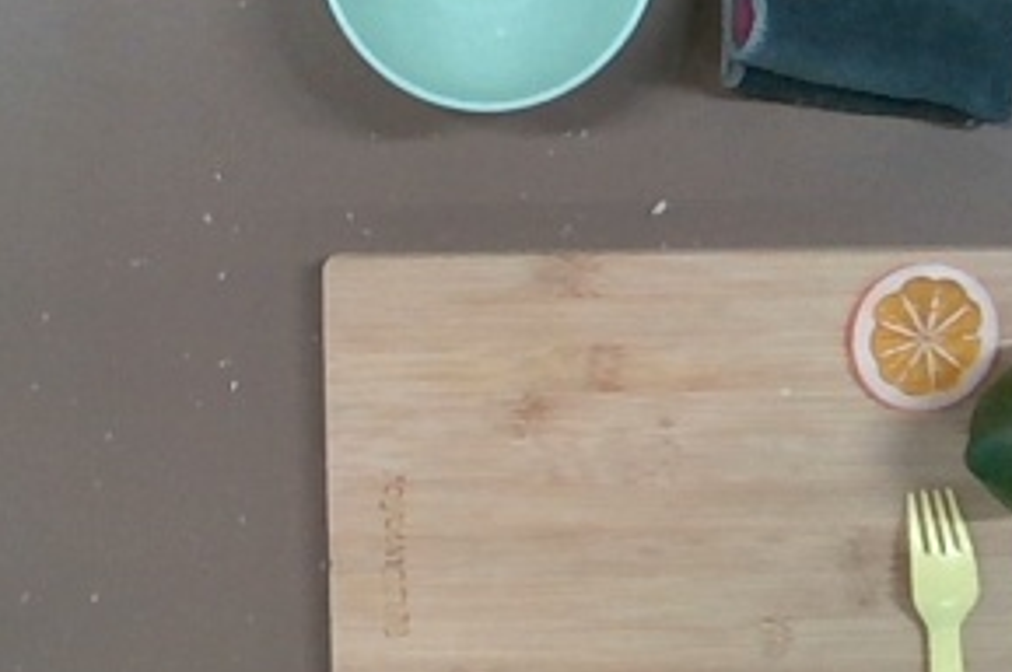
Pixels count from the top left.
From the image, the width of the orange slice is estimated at 0.056 m.
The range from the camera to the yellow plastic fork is 0.527 m.
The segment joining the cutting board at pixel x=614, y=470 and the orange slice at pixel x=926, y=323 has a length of 0.132 m.
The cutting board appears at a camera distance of 0.537 m.
